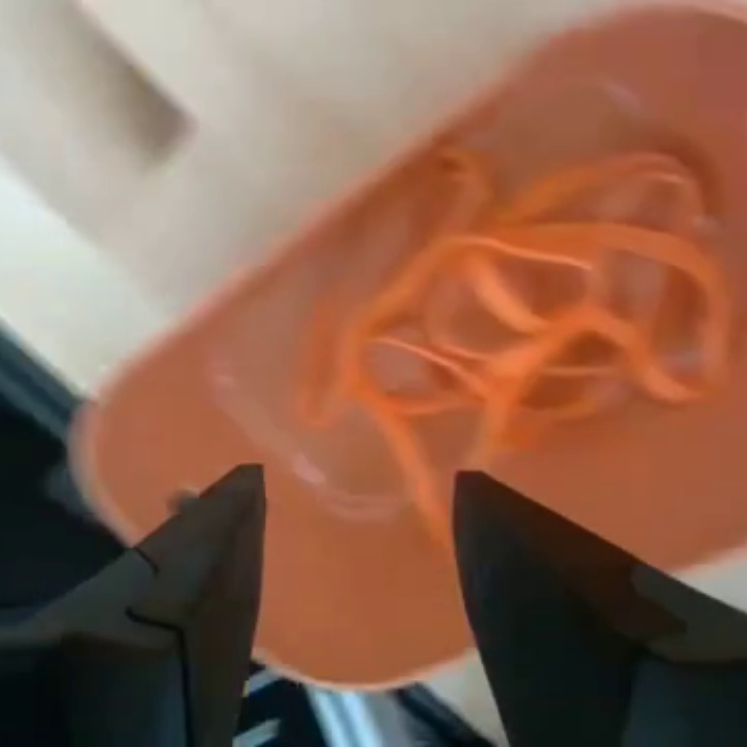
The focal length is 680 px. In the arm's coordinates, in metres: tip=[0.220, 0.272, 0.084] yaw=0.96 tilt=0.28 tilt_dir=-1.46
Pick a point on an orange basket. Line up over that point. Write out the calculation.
Orange basket: at (702, 476)
Going straight down, the gripper lands at: (403, 310)
Gap right in the picture ≈ 0.069 m
Gap up in the picture ≈ -0.021 m
Picture right, in the arm's axes = (cos(yaw), sin(yaw)) = (cos(0.96), sin(0.96)) = (0.574, 0.819)
Picture up, in the arm's axes = (-sin(yaw), cos(yaw)) = (-0.819, 0.574)
Move = gap right * picture right + gap up * picture up = 0.069 * (0.574, 0.819) + (-0.021) * (-0.819, 0.574) = (0.057, 0.044) m
New position = tip + move = (0.220, 0.272) + (0.057, 0.044) = (0.277, 0.316) m
Distance to move = sqrt(0.057^2 + 0.044^2) = 0.072 m
Already lined up (within 0.02 m)? 0.072 >= 0.02, so no
